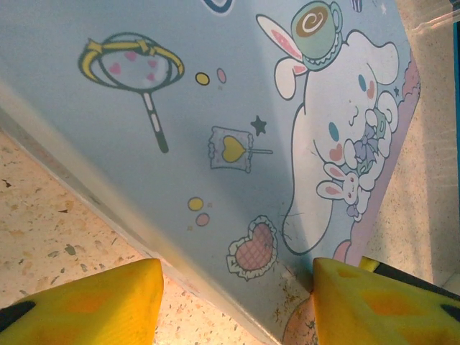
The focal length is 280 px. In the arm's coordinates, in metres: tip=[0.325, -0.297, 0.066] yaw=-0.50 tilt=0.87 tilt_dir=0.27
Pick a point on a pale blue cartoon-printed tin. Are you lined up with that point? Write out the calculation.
Pale blue cartoon-printed tin: pixel (246, 121)
Spot straight below the gripper: (233, 274)
Error right in the image ≈ -0.009 m (as if seen from straight overhead; perspective puts the point's pixel right of the landing spot)
Error up in the image ≈ 0.048 m
Image right, in the arm's axes = (cos(yaw), sin(yaw)) = (cos(-0.50), sin(-0.50)) = (0.878, -0.479)
Image up, in the arm's axes = (-sin(yaw), cos(yaw)) = (0.479, 0.878)
Move = error right * image right + error up * image up = -0.009 * (0.878, -0.479) + 0.048 * (0.479, 0.878) = (0.015, 0.046) m
Goal = tip + move = (0.325, -0.297) + (0.015, 0.046) = (0.340, -0.251) m
Distance to move = sqrt(0.015^2 + 0.046^2) = 0.048 m
Lined up (within 0.02 m)? 0.048 >= 0.02, so no
